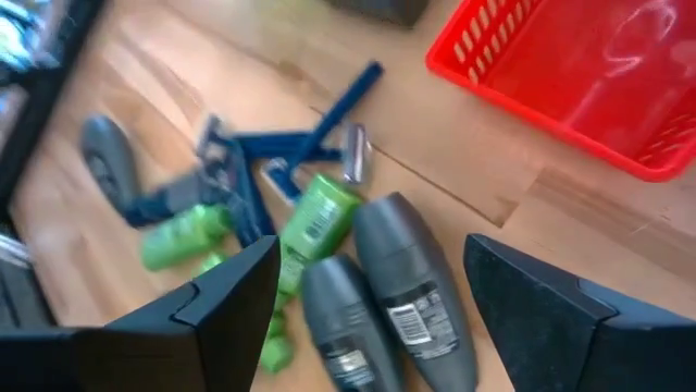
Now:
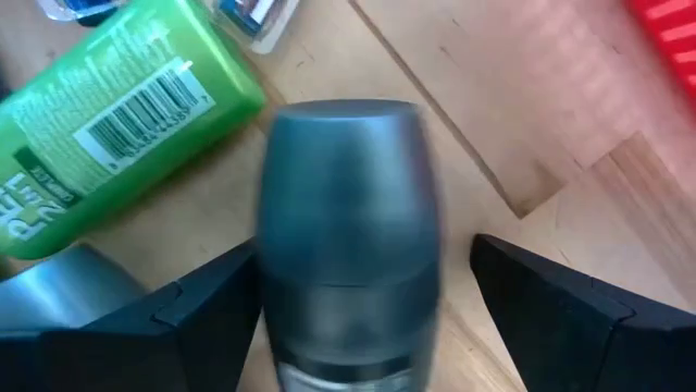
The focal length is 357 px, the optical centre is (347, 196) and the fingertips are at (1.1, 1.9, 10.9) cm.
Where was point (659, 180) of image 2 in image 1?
[572, 185]
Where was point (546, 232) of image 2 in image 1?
[518, 231]
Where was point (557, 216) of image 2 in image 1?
[520, 221]
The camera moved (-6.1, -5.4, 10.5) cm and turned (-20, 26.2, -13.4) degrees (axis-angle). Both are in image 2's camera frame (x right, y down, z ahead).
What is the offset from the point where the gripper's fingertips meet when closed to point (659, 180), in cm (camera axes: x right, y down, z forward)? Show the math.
In image 1: (572, 185)
Lens distortion: small
Corrected for the turn = (572, 185) rotated by (20, -26.2, 13.4) degrees = (401, 95)
Shift in x = 401 - 659 = -258 px
Pixels from centre = 401 - 347 = 54 px
Depth = (focal length * move right - pixels from centre * move ahead) / shift = (357 * (-6.1) - 54 * 10.5) / (-258) = (-2177.7 - 567) / (-258) = -2744.7 / (-258) = 10.6 cm
Right of the camera = (x - centre x) * depth / focal length = (659 - 347) * 10.6 / 357 = 9.3 cm
Down from the camera = (y - centre y) * depth / focal length = (180 - 196) * 10.6 / 357 = -0.5 cm
Offset = (right, down, depth) - fingertips = (9.3, -0.5, 10.6) - (1.1, 1.9, 10.9) = (8.2, -2.4, -0.3) cm
Between the fingers? no
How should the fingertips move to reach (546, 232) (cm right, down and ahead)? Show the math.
In image 1: (518, 231)
Lens distortion: small
Corrected for the turn = (518, 231) rotated by (20, -26.2, 13.4) degrees = (347, 124)
Shift in x = 347 - 546 = -199 px
Pixels from centre = 347 - 347 = 0 px
Depth = (focal length * move right - pixels from centre * move ahead) / shift = (357 * (-6.1) - 0 * 10.5) / (-199) = (-2177.7 - 0) / (-199) = -2177.7 / (-199) = 10.9 cm
Right of the camera = (x - centre x) * depth / focal length = (546 - 347) * 10.9 / 357 = 6.1 cm
Down from the camera = (y - centre y) * depth / focal length = (232 - 196) * 10.9 / 357 = 1.1 cm
Offset = (right, down, depth) - fingertips = (6.1, 1.1, 10.9) - (1.1, 1.9, 10.9) = (5.0, -0.8, 0.0) cm
Between the fingers? no
